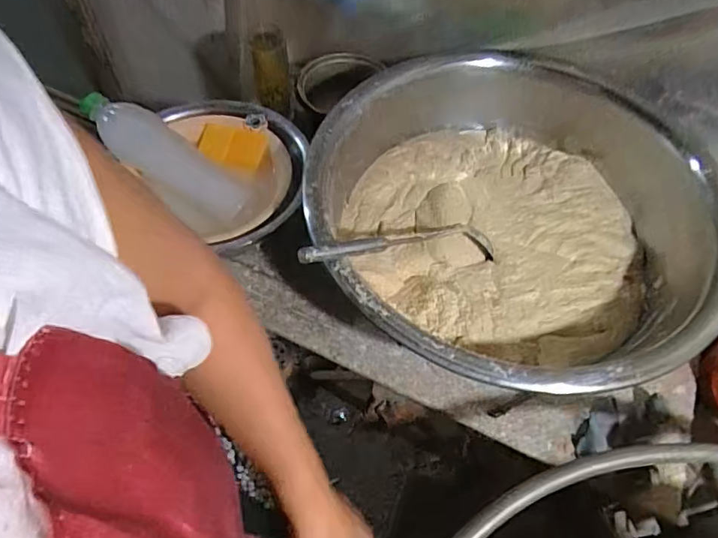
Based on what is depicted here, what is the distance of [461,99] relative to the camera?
0.911m

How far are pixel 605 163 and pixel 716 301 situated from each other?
39.0 cm

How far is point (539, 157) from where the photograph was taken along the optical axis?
89.8cm

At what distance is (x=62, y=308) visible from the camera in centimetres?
16.9

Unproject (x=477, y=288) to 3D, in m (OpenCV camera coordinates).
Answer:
(0.181, 0.030, 0.773)

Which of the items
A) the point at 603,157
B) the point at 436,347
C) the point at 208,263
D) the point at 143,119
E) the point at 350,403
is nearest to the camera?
the point at 208,263

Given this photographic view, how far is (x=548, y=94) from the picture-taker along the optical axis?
2.935 ft

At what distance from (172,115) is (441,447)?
3.280 ft

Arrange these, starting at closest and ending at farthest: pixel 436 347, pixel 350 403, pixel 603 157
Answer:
pixel 436 347, pixel 603 157, pixel 350 403

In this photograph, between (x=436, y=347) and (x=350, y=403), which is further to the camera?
(x=350, y=403)

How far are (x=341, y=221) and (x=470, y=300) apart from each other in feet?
0.773

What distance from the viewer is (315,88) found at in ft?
3.338

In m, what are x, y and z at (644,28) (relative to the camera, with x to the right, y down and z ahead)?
(0.434, -0.364, 0.759)

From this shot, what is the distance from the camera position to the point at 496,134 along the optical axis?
0.928m

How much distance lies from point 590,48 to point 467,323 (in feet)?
1.624

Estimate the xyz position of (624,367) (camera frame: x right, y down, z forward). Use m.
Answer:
(0.300, 0.111, 0.570)

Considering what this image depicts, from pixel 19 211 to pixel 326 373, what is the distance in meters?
1.237

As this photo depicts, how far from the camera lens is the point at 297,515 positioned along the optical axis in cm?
42.4

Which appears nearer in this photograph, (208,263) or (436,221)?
(208,263)

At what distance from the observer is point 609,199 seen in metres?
0.857

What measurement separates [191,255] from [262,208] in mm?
487

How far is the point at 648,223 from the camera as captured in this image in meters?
0.926

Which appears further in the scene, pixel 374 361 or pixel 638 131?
pixel 638 131
